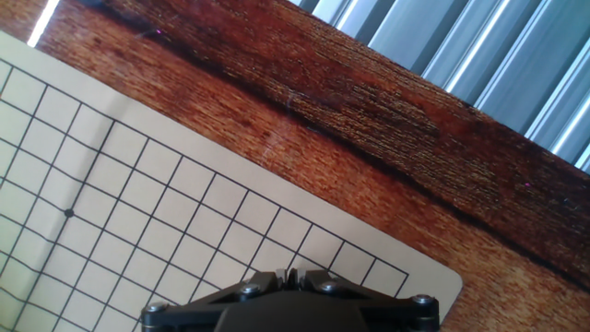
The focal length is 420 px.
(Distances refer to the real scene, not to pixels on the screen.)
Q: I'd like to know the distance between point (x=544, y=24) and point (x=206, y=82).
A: 21 centimetres
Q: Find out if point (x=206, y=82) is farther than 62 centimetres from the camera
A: No
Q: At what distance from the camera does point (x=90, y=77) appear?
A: 26 centimetres
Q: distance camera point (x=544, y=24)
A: 26 centimetres
